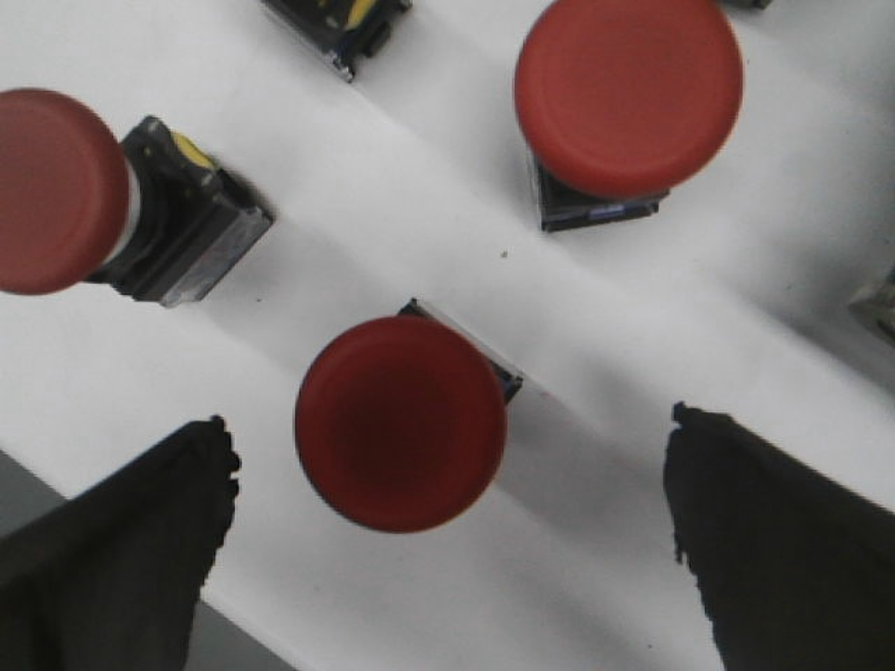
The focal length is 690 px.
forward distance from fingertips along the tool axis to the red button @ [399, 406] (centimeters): 1.1
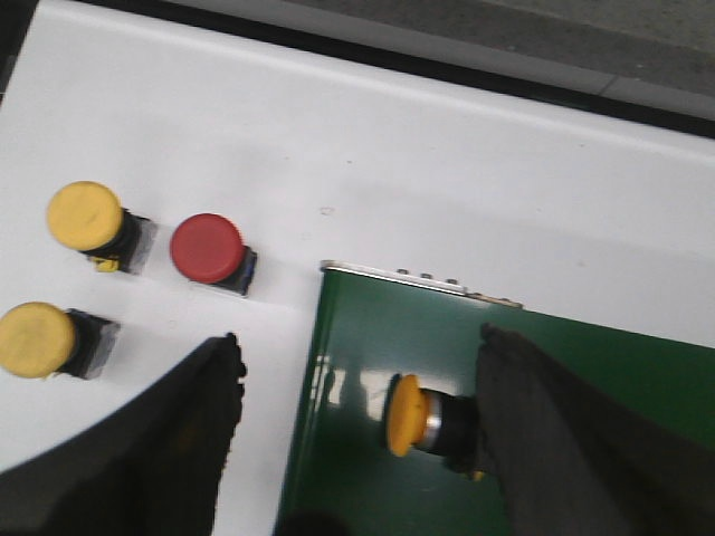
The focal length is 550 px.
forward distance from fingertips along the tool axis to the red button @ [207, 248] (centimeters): 17.9
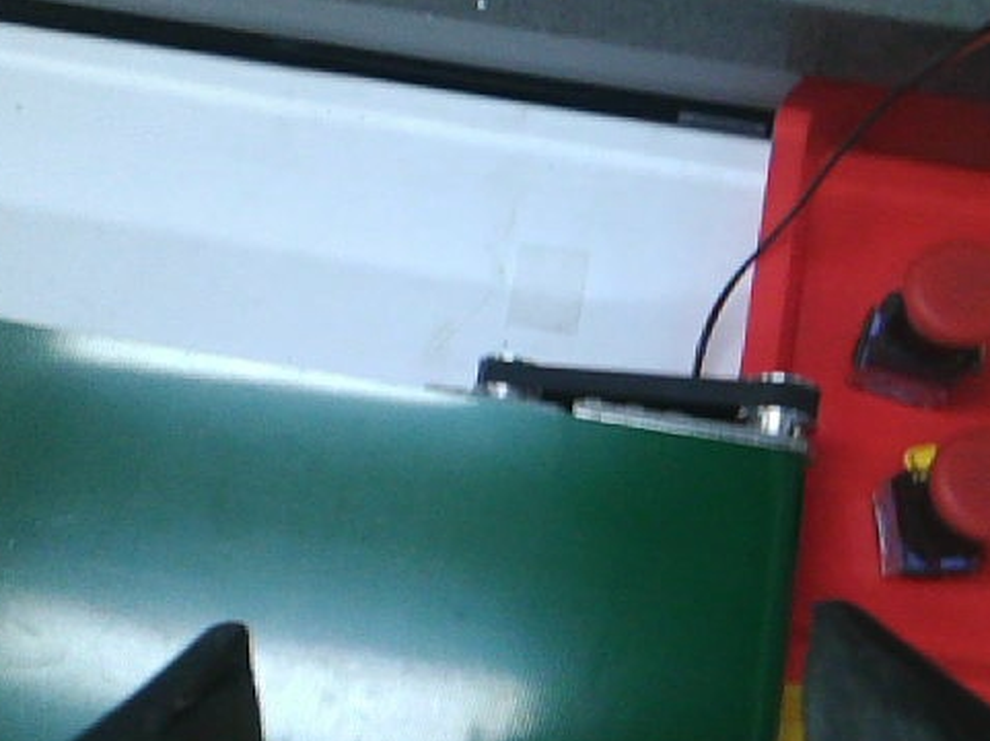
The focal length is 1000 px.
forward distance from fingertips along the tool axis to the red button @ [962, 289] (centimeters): 22.1
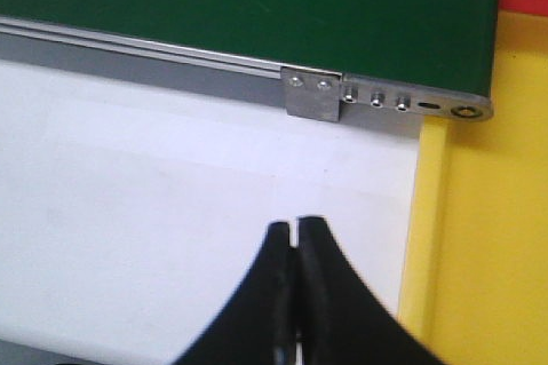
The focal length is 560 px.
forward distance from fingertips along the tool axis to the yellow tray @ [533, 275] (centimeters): 16.3
